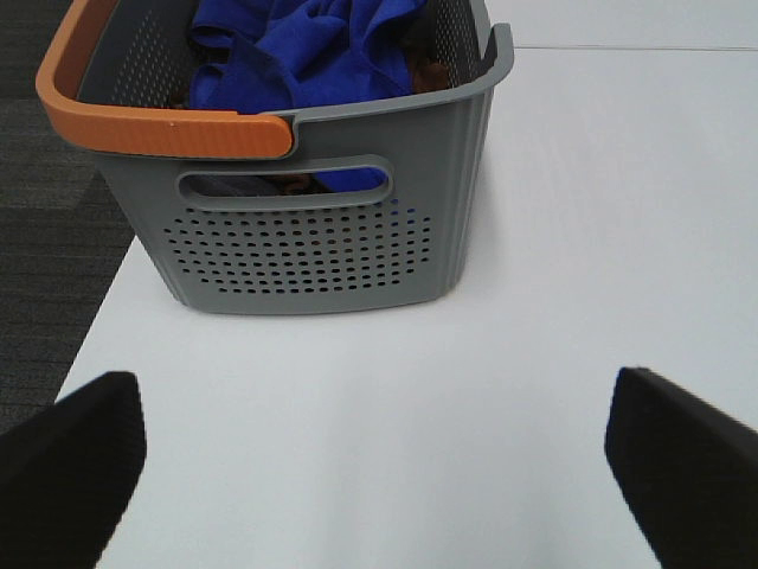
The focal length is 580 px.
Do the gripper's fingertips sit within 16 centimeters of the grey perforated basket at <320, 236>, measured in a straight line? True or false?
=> false
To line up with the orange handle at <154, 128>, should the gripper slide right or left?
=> left
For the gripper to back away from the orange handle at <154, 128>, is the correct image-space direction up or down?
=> down
